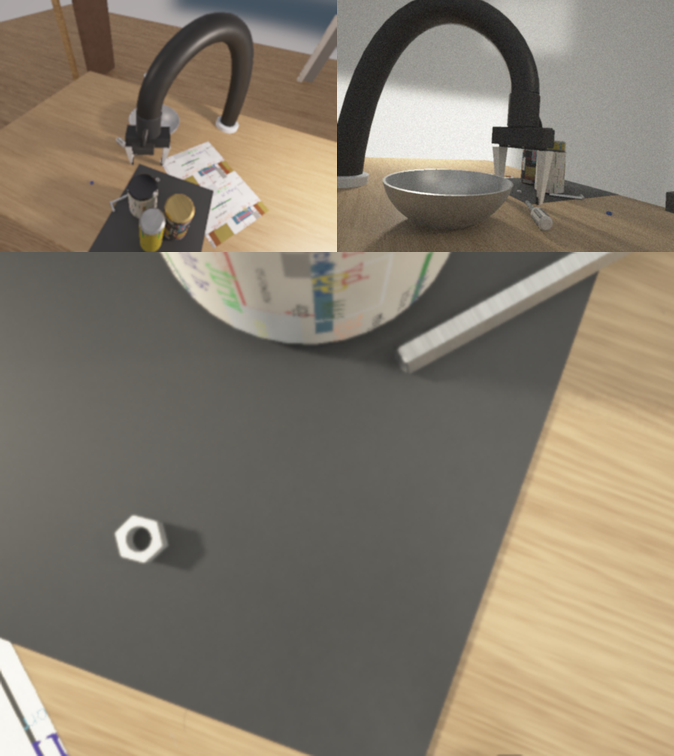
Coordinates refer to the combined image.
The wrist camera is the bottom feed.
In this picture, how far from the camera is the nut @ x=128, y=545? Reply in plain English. The camera is 0.130 m from the nut @ x=128, y=545.
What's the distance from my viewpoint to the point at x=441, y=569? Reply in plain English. The depth is 0.134 m.
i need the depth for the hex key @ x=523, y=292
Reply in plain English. The camera is 0.131 m from the hex key @ x=523, y=292.
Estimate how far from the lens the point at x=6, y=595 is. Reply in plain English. Somewhere near 0.132 m.
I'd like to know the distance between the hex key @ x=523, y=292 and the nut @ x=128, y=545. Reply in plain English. Roughly 0.109 m in a straight line.
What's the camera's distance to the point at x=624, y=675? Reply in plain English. Estimated at 0.134 m.
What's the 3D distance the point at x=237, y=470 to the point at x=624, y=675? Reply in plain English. Straight line: 0.105 m.
